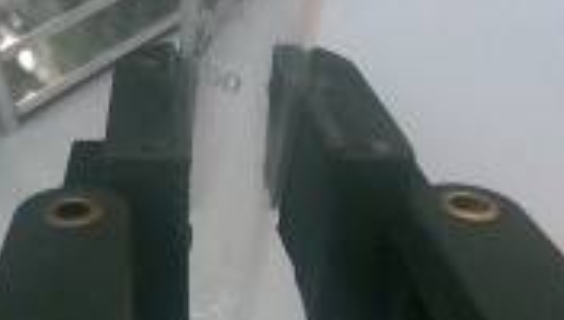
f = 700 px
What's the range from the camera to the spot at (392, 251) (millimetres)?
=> 80 millimetres
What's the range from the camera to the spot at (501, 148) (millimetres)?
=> 287 millimetres
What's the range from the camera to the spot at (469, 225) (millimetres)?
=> 74 millimetres
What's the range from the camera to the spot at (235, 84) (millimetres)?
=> 70 millimetres
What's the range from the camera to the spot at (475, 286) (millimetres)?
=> 65 millimetres
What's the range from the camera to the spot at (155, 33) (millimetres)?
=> 317 millimetres
